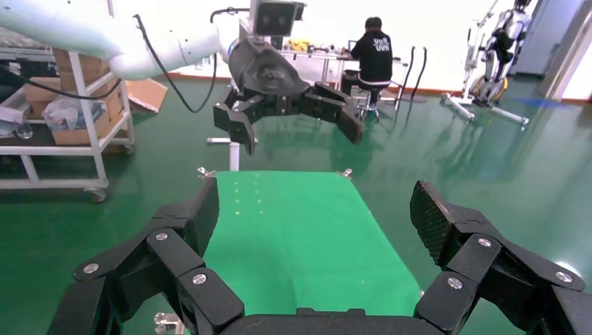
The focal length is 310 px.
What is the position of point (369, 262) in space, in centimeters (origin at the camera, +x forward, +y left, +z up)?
(80.9, -19.1, -24.3)

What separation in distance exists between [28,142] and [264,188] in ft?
4.954

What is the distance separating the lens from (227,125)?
28.2cm

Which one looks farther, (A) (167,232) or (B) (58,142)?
(B) (58,142)

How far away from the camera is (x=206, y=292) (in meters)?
0.077

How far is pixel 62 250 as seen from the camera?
4.822 feet

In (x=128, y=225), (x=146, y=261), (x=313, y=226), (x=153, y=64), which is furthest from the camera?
(x=128, y=225)

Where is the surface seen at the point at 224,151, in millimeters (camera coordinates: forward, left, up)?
(2418, 583, 151)

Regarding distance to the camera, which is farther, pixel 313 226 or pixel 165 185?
pixel 165 185

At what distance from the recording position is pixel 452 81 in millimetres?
4406

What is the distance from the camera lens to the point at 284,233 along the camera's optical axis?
0.901 m

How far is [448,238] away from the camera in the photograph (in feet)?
0.382

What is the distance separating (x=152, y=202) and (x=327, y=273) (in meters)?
1.416

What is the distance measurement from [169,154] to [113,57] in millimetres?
1959

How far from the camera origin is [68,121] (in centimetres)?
163.9

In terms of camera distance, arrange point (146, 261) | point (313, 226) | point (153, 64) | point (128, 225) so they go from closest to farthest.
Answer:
point (146, 261), point (153, 64), point (313, 226), point (128, 225)

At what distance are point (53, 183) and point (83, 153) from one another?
32.4cm

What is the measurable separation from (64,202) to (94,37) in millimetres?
1733

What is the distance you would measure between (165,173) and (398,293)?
6.001 feet

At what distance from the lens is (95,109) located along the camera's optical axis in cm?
174.5

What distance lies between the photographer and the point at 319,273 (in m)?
0.773

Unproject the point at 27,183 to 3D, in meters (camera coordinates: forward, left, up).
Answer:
(1.774, 1.592, -0.073)

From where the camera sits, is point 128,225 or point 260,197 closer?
point 260,197
